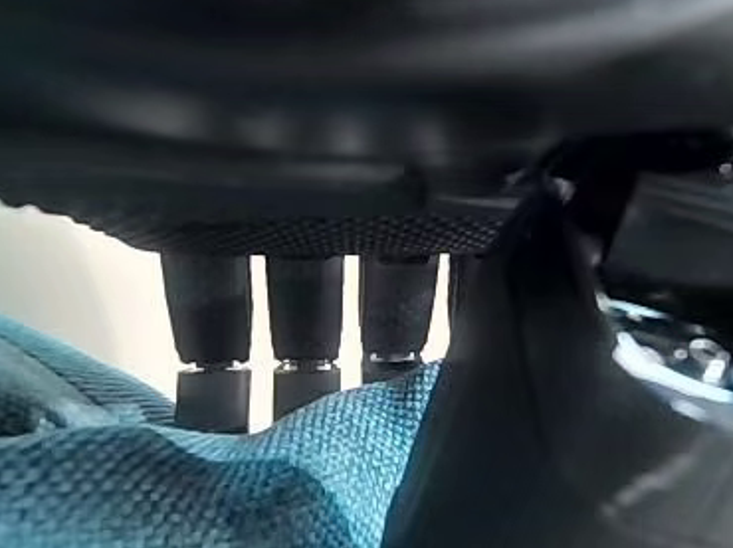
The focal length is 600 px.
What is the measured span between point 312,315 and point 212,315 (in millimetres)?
22

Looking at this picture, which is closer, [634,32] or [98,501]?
[634,32]

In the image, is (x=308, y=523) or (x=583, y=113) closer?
(x=583, y=113)

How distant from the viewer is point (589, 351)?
0.188ft

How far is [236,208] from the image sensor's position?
0.076 meters

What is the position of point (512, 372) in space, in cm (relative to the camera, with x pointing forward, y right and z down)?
(6.4, 1.6, 1.1)

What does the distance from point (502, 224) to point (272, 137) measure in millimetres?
30

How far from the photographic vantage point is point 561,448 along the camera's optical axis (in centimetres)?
6.0

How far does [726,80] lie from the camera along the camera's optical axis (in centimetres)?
5.5

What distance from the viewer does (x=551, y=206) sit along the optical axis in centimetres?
6.5

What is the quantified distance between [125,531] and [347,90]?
0.209 feet

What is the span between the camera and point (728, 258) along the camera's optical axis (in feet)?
0.201

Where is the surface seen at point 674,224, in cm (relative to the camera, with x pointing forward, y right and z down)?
(6.1, 3.1, -0.5)

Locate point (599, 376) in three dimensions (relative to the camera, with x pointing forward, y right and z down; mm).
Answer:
(56, 22, 10)

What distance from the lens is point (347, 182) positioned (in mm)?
68

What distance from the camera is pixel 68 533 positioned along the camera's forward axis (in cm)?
7.7

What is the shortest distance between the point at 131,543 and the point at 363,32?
0.228ft

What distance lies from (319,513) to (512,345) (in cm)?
3.7

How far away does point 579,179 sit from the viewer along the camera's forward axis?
6.5 centimetres
